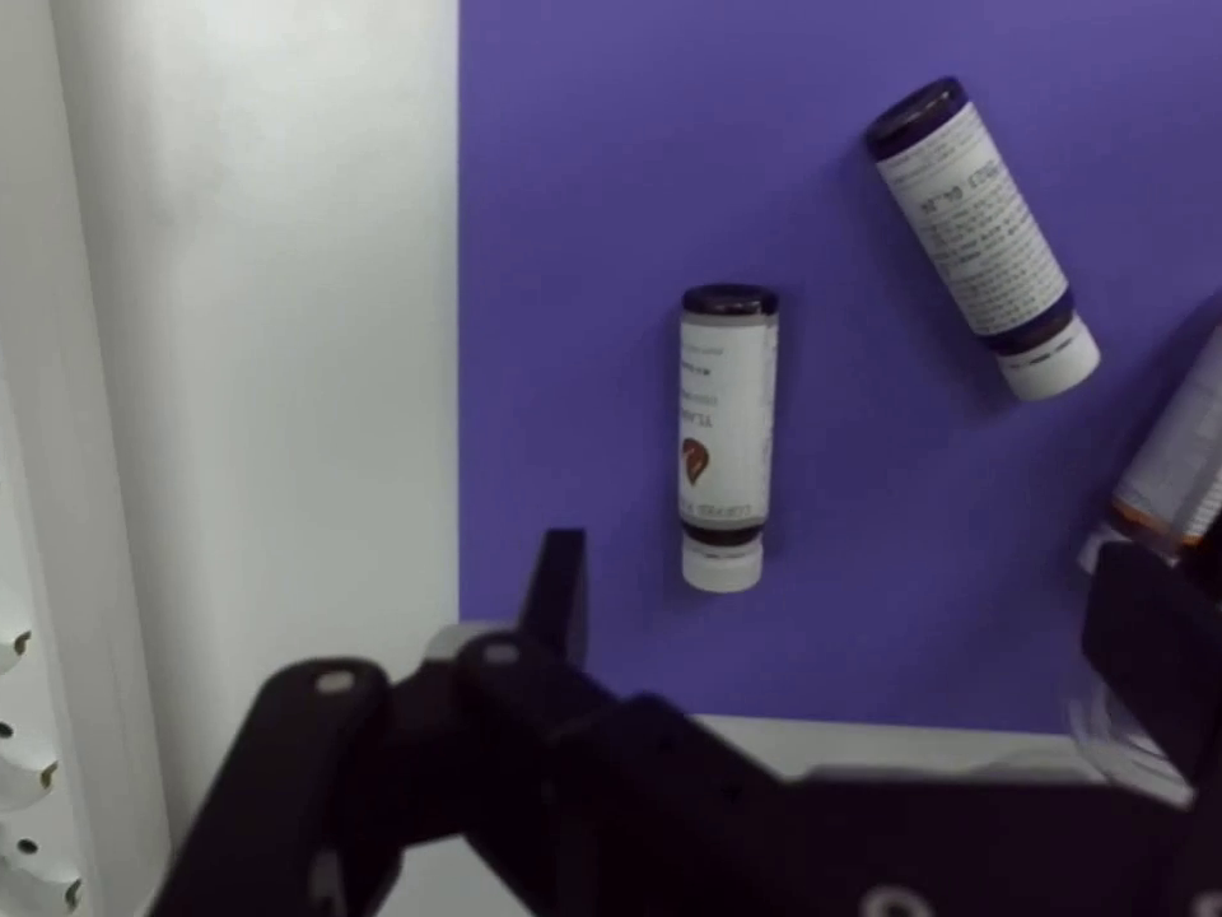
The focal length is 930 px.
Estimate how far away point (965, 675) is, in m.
0.284
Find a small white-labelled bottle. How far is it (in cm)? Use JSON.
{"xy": [727, 427], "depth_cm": 23.5}
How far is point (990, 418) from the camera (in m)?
0.253
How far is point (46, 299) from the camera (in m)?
0.221
